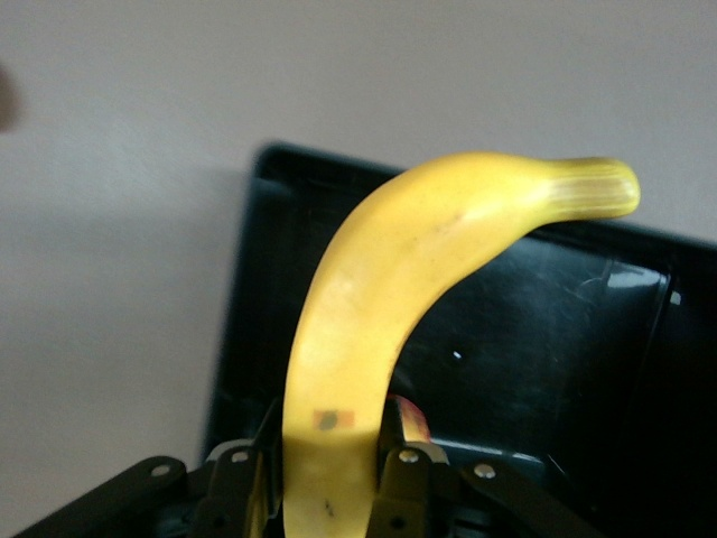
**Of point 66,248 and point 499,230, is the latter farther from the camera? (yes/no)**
No.

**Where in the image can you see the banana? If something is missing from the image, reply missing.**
381,315

